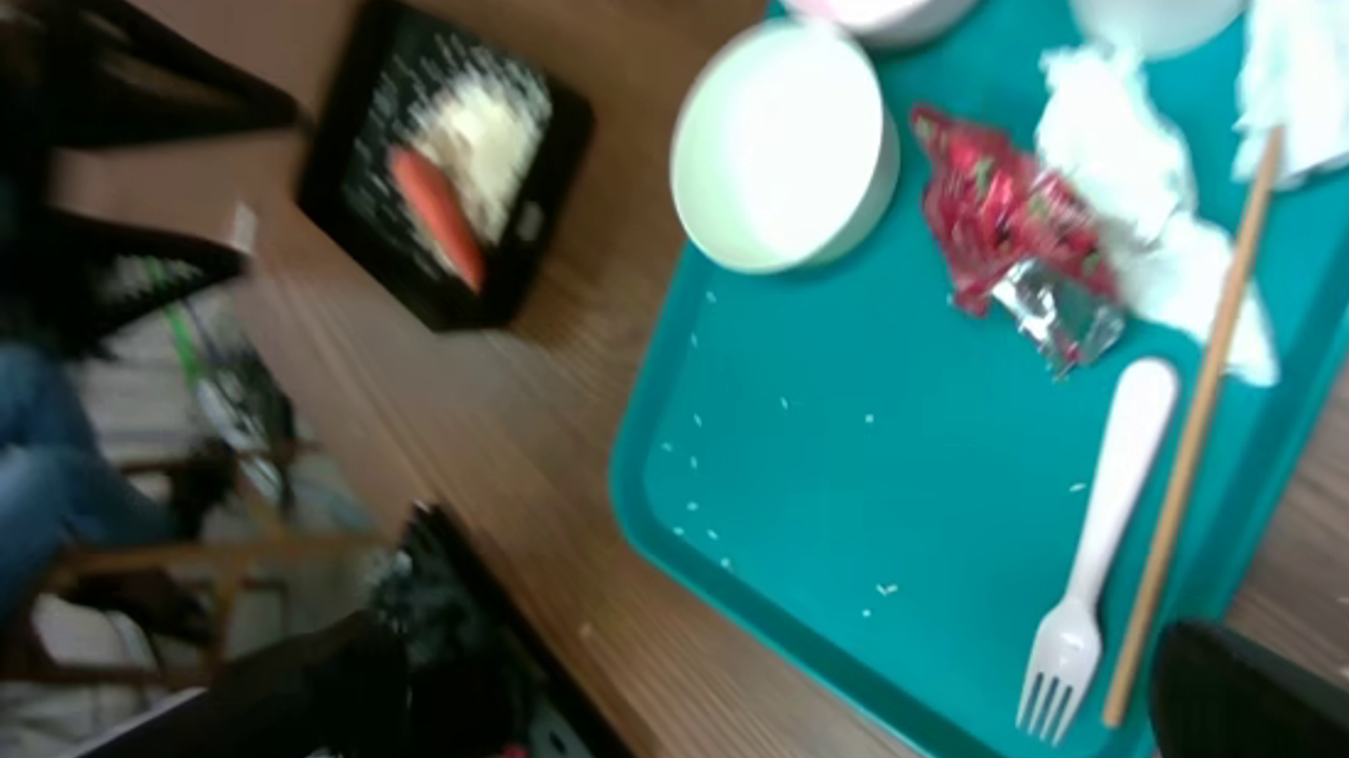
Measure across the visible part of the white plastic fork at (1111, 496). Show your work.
True size ≈ 16.0 cm
Edges: (1042, 736), (1151, 359)
Apparent size = √((1151 − 1042)² + (736 − 359)²) = 392 px
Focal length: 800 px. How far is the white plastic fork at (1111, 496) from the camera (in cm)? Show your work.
Depth = focal length × true size ÷ apparent size = 800 × 16.0 ÷ 392 = 32.7 cm
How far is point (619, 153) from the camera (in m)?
0.501
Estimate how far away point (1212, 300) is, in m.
0.304
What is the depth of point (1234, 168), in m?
0.309
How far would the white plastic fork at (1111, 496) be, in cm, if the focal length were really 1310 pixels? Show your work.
Depth = focal length × true size ÷ apparent size = 1310 × 16.0 ÷ 392 = 53.5 cm
